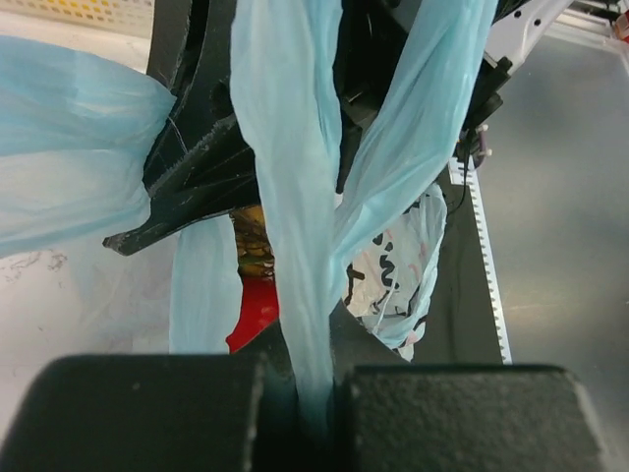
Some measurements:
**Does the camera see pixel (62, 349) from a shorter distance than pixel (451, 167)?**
Yes

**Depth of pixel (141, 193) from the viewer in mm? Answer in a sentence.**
I'd estimate 114 millimetres.

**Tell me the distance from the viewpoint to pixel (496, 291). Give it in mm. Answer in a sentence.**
The depth is 453 millimetres.

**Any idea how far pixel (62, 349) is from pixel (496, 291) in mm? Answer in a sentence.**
The distance is about 445 millimetres.

